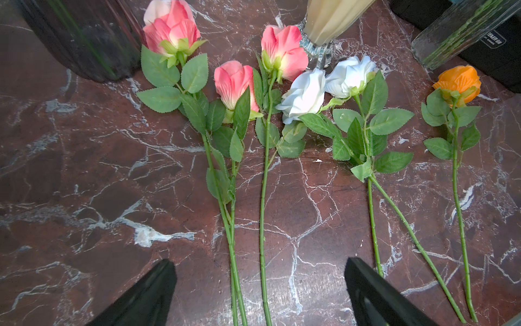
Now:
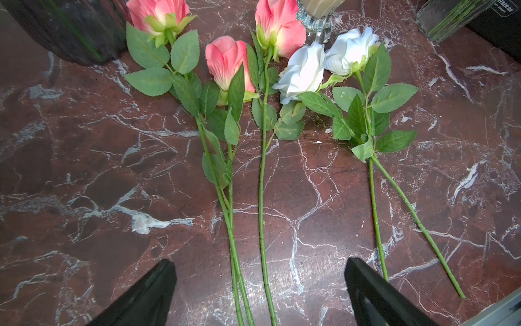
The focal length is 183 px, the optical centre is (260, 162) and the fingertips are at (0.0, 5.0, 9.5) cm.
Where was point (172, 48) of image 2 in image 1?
[182, 69]
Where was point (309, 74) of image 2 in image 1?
[310, 97]
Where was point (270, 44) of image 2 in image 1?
[274, 68]
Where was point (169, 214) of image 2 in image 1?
[172, 228]
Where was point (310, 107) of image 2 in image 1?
[311, 128]
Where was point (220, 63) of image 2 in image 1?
[228, 85]
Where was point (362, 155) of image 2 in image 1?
[360, 175]
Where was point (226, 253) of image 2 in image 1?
[226, 269]
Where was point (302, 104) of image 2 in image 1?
[303, 125]
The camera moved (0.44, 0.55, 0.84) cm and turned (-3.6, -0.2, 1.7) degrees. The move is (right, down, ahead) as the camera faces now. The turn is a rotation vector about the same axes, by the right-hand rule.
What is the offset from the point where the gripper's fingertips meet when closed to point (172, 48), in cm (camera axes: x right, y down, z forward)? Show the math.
Same point in image 1: (182, 69)
Lens distortion: small
With the camera's turn undone = (182, 69) rotated by (3.6, 0.2, -1.7) degrees = (177, 57)
Parallax in y = 57 - 48 = 9 px, too small to triangulate
Depth by eye ~ 23.6 cm
Right of the camera ~ -11.4 cm
Down from the camera ~ -13.8 cm
From the fingertips = (right, down, depth) - fingertips = (-11.4, -13.8, 23.6) - (0.0, 5.0, 9.5) = (-11.4, -18.8, 14.1) cm
Would the fingertips close on that exact spot? no
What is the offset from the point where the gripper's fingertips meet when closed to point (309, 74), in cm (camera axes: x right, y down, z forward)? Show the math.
Same point in image 1: (310, 97)
Lens distortion: small
With the camera's turn undone = (310, 97) rotated by (3.6, 0.2, -1.7) degrees = (310, 82)
Parallax in y = 82 - 74 = 8 px, too small to triangulate
Depth by eye ~ 22.4 cm
Right of the camera ~ 6.0 cm
Down from the camera ~ -10.1 cm
From the fingertips = (right, down, depth) - fingertips = (6.0, -10.1, 22.4) - (0.0, 5.0, 9.5) = (6.0, -15.1, 12.9) cm
Would the fingertips close on that exact spot? no
